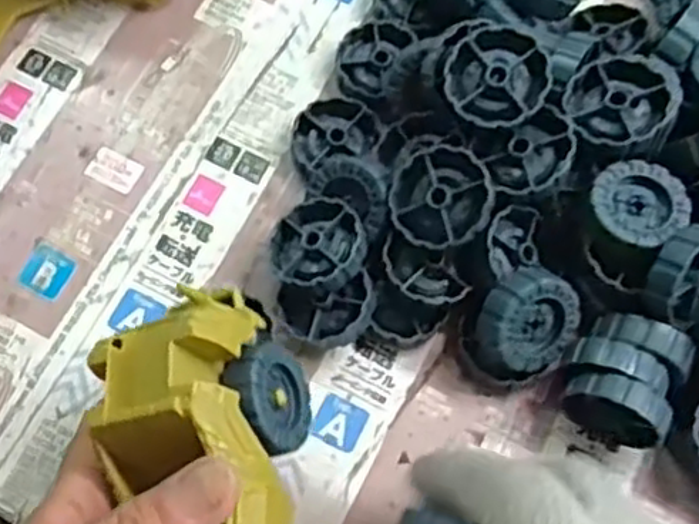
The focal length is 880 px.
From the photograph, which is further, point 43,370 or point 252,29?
point 252,29

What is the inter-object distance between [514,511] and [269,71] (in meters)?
0.240

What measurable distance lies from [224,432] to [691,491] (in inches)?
7.98

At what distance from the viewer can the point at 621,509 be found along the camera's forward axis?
272 millimetres

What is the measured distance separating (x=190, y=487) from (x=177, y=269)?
13.8cm

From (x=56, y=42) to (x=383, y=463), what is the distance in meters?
0.248

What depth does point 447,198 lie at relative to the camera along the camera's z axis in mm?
352

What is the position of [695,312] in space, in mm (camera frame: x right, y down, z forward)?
(132, 20, 357)

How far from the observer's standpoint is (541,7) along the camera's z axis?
0.418m

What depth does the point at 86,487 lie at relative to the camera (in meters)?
0.286

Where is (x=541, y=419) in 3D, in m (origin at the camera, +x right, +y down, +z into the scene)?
(0.078, 0.065, 0.371)

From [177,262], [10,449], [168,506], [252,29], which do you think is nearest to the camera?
[168,506]

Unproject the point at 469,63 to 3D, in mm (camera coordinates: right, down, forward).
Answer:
(46, -78, 365)

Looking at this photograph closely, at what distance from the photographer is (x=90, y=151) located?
1.287 feet

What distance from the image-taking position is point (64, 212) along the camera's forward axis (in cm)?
38.0

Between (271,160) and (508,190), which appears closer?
(508,190)

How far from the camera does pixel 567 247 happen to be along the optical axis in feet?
1.217

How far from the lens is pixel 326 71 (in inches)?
16.47

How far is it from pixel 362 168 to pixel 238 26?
4.33 inches

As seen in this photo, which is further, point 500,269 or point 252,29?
point 252,29

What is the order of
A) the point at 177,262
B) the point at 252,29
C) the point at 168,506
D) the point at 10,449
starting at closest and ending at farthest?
the point at 168,506, the point at 10,449, the point at 177,262, the point at 252,29

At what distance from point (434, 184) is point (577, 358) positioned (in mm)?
87

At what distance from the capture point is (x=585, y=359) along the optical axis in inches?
13.72
